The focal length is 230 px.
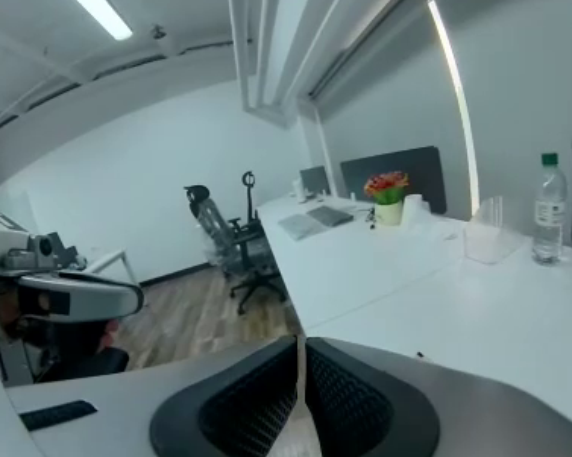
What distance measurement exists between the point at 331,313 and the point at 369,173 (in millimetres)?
846

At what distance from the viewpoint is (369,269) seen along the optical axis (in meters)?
0.553

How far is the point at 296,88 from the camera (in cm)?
217.7

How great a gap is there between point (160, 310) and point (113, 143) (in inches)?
94.02

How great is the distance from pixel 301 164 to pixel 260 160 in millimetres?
605

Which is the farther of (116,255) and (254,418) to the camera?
(116,255)

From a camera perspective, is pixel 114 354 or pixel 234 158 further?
pixel 234 158

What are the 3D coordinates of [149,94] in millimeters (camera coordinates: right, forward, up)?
(-1954, 2748, 1876)

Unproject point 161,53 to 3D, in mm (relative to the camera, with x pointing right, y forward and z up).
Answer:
(-1855, 2682, 2537)

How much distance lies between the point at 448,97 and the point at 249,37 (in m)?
3.458

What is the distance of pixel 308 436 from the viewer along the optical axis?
784 mm

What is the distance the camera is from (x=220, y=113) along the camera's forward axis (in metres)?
2.966

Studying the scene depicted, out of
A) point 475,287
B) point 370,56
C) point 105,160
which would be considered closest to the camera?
point 475,287

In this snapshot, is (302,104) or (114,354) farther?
(302,104)

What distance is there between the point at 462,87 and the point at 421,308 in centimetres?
91.3

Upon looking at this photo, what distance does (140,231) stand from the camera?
9.959ft

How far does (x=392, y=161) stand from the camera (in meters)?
0.864

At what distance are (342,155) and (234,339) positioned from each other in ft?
6.059

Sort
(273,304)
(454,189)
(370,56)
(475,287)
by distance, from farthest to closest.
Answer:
(273,304) > (370,56) > (454,189) > (475,287)

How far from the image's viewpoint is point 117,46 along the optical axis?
2.306 metres

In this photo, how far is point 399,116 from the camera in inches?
44.53

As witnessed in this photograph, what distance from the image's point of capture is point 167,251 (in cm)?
316.1

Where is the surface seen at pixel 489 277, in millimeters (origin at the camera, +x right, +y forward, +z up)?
(401, 355, -98)
